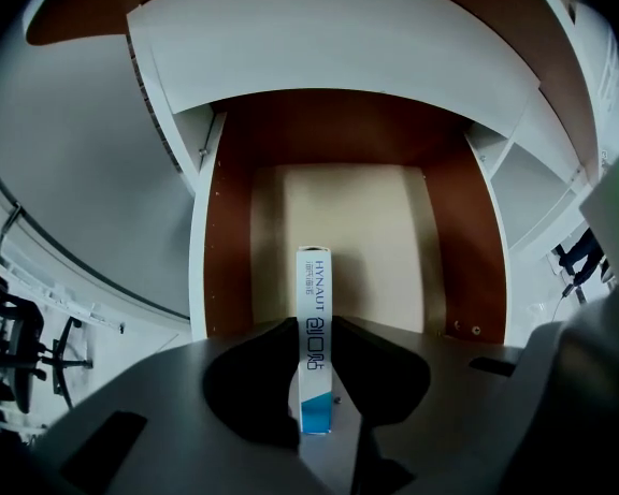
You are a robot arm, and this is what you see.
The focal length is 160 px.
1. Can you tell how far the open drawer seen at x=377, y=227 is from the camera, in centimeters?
about 21.2 cm
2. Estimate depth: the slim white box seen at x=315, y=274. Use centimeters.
about 9.9 cm
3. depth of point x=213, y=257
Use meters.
about 0.119 m
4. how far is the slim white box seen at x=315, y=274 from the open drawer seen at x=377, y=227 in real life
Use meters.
about 0.151 m
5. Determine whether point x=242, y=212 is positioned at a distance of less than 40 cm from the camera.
yes
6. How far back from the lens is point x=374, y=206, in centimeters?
about 21.6 cm
